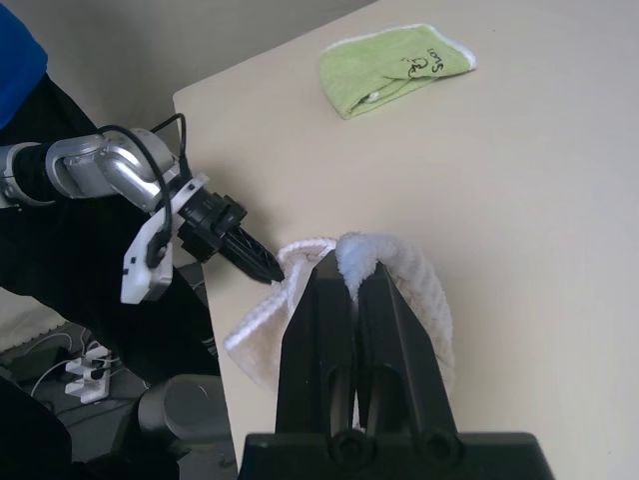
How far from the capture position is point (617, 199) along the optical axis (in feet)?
1.08

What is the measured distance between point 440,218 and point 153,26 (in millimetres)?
980

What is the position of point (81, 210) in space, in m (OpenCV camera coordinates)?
(-0.379, -0.048, 0.636)

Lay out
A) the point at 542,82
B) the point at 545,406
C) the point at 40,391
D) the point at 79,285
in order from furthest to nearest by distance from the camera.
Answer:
the point at 40,391 > the point at 79,285 > the point at 542,82 > the point at 545,406

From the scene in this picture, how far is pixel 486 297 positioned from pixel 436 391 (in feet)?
0.88

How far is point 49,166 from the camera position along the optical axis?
0.40 meters

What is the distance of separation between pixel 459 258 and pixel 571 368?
116mm

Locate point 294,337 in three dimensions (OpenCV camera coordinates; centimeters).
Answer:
(-0.5, 2.3, 9.2)

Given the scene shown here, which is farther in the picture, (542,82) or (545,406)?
(542,82)

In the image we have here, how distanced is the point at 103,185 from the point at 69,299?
395 millimetres

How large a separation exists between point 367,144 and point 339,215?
11.4 cm

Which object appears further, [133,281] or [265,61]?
[265,61]

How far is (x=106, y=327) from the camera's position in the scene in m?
0.77

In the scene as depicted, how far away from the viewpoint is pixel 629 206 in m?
0.32

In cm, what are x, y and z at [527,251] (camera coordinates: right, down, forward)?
(18.0, 1.0, 32.9)

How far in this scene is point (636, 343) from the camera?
26.6 centimetres

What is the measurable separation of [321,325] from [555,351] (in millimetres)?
262

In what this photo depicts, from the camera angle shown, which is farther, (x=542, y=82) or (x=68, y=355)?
(x=68, y=355)

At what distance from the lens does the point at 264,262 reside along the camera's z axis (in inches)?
15.18

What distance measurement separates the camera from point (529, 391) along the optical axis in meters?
0.27

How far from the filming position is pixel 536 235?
1.098 ft

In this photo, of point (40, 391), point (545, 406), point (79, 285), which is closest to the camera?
point (545, 406)

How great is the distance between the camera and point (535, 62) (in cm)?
45.9
